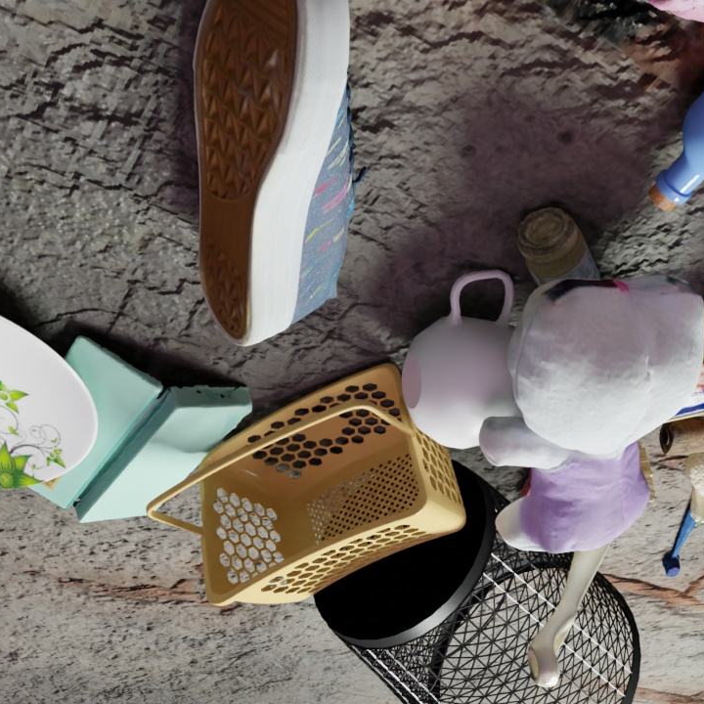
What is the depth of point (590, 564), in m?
0.62
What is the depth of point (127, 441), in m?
0.65
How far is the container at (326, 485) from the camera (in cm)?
64.8
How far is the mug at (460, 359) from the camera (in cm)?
60.1
